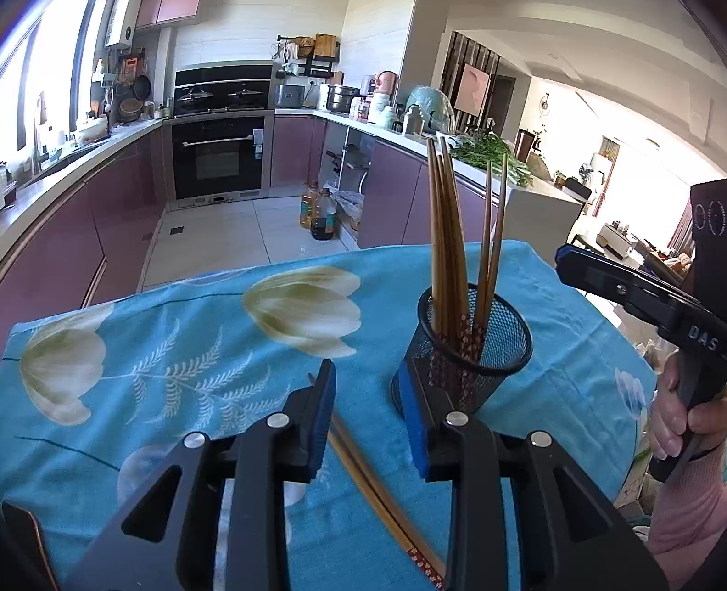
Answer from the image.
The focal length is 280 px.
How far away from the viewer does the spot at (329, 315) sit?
around 29.4 cm
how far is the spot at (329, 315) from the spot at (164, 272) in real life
around 155.7 cm
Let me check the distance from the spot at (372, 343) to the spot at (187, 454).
around 22.7 cm
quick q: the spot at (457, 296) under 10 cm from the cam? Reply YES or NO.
NO
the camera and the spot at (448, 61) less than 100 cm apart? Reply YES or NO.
NO
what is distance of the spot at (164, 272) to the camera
around 135.7 cm
